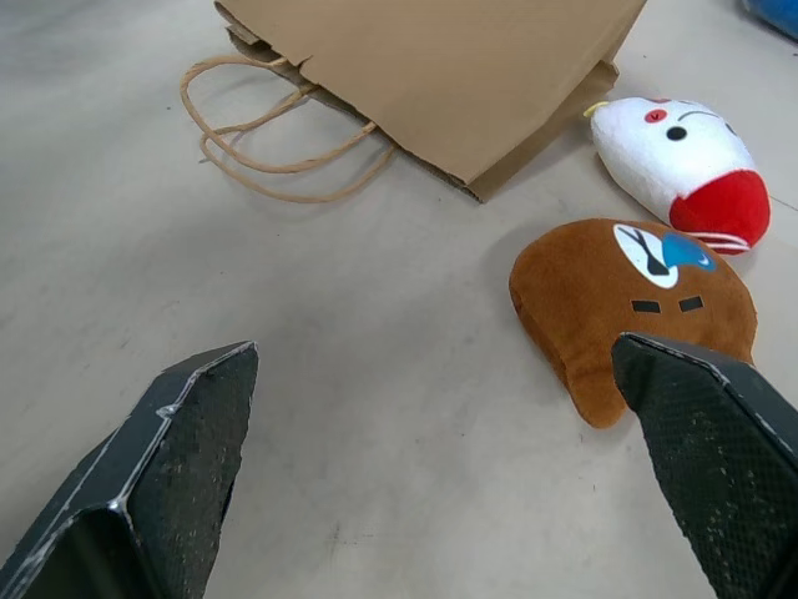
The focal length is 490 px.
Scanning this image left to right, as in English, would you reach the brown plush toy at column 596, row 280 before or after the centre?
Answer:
After
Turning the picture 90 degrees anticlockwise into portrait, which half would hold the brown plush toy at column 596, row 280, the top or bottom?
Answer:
Top
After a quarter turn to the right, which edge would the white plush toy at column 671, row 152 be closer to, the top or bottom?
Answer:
Bottom
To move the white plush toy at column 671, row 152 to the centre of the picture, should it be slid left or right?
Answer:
Left
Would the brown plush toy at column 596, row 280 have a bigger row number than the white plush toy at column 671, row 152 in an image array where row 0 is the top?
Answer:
Yes
